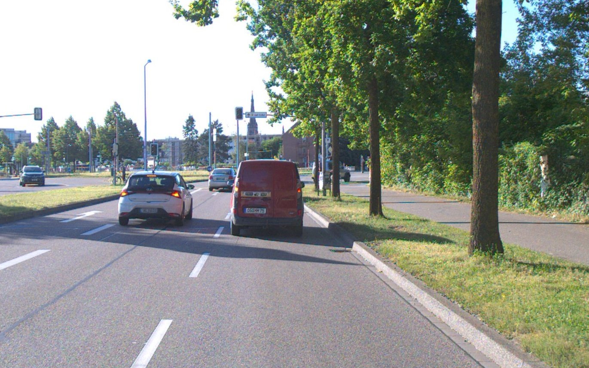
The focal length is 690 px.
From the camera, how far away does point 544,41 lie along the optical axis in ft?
55.6

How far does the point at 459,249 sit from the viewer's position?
12349mm

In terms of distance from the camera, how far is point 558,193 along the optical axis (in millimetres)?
19617

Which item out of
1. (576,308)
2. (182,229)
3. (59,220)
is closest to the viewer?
(576,308)

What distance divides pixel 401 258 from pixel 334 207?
15.3 m

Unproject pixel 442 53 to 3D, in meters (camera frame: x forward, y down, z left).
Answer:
(17.35, -3.11, -3.69)

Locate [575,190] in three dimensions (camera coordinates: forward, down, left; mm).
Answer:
(19086, 169, -7617)

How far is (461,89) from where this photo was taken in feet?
57.1

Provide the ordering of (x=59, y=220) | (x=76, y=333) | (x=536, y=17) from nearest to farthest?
(x=76, y=333) < (x=536, y=17) < (x=59, y=220)

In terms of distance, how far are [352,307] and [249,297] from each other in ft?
4.37

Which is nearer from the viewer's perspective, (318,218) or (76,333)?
(76,333)

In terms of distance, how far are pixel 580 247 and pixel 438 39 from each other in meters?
6.93

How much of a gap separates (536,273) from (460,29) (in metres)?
10.3

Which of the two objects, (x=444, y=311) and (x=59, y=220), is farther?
(x=59, y=220)

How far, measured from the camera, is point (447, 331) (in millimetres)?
6989

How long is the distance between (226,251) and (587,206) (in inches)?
399

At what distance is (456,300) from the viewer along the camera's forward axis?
781cm

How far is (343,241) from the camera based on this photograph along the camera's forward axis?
51.9 ft

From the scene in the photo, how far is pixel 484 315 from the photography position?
699cm

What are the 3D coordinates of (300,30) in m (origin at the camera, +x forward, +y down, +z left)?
(19.96, -4.21, -0.17)

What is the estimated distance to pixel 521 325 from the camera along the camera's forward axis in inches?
249

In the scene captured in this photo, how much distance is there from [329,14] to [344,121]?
14651 mm

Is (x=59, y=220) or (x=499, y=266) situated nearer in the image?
(x=499, y=266)
